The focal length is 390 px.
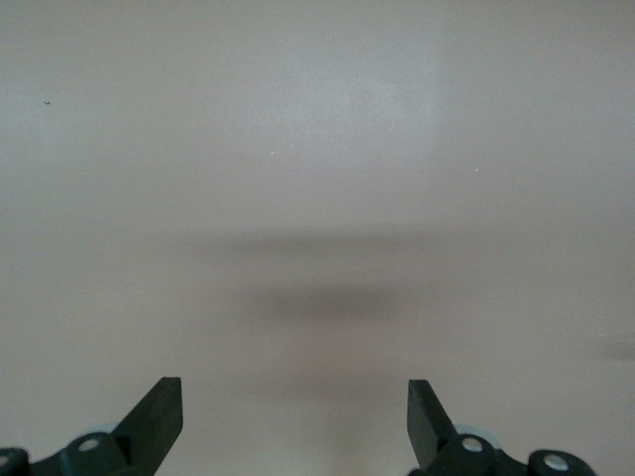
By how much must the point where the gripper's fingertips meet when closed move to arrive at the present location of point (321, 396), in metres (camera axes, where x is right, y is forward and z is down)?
(0.012, 0.419, 0.172)

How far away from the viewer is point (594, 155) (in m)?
0.50

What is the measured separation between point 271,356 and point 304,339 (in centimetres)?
5.7

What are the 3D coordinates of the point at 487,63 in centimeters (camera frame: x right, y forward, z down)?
(21.2, 48.4, -22.6)

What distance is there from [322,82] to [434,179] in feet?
0.64

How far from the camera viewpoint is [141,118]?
51.3 centimetres

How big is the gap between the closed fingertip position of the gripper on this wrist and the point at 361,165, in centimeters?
39.3

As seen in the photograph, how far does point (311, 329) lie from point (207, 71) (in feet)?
1.25

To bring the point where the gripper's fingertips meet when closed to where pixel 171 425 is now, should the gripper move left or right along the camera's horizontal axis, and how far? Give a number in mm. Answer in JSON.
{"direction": "left", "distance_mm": 45}

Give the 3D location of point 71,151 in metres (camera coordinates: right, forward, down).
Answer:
(-0.343, 0.525, -0.126)

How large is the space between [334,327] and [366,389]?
0.360 feet

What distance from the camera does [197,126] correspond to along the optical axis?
51.3cm

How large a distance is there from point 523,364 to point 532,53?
0.43m

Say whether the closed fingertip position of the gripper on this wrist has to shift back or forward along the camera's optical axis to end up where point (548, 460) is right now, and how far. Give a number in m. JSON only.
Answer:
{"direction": "back", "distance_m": 0.068}

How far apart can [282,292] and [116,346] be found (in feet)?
0.89

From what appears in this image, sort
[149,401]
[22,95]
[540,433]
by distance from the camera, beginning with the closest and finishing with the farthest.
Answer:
[149,401], [22,95], [540,433]

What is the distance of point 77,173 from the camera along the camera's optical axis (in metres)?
0.53

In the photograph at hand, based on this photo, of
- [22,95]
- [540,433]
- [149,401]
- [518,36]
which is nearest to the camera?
[149,401]

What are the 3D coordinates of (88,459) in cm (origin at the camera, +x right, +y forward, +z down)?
(-5.9, 9.7, 5.6)

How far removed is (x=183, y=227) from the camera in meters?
0.54

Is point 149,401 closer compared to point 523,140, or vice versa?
point 149,401

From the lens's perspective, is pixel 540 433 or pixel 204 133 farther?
pixel 540 433

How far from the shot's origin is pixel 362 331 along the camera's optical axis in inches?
22.06

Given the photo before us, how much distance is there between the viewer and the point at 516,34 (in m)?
0.48

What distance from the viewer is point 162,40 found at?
493 millimetres

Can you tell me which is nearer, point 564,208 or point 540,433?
point 564,208

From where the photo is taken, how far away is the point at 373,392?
57.8 cm
